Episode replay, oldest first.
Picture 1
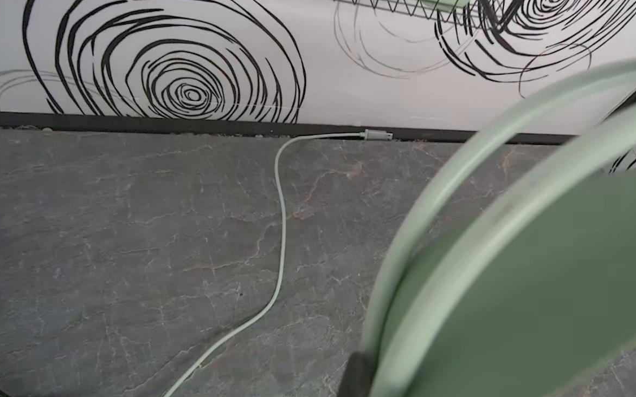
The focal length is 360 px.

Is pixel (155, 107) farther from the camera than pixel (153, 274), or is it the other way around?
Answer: pixel (155, 107)
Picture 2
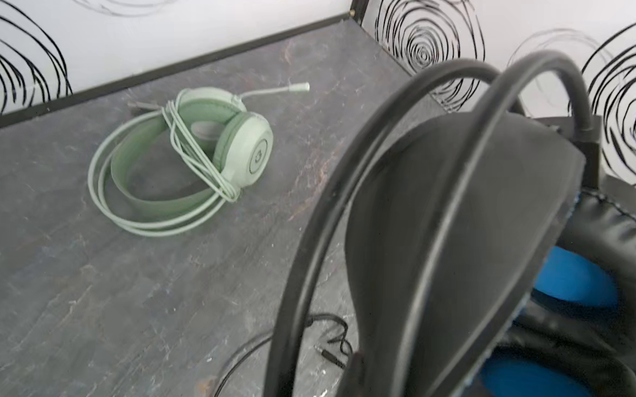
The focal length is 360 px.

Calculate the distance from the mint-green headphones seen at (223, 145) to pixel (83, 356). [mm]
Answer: 261 mm
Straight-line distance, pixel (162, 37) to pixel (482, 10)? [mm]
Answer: 599 mm
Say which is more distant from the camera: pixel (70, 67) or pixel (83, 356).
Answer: pixel (70, 67)
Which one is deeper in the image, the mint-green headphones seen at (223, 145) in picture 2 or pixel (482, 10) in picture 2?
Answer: pixel (482, 10) in picture 2
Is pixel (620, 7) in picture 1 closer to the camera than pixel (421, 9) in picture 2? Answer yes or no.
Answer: yes
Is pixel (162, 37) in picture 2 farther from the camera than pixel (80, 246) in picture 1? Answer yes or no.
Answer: yes
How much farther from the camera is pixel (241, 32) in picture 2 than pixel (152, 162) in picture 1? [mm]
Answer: 265 mm
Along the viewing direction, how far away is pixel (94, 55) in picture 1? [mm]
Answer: 468 mm
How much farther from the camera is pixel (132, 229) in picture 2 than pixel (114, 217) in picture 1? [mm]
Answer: 70 mm
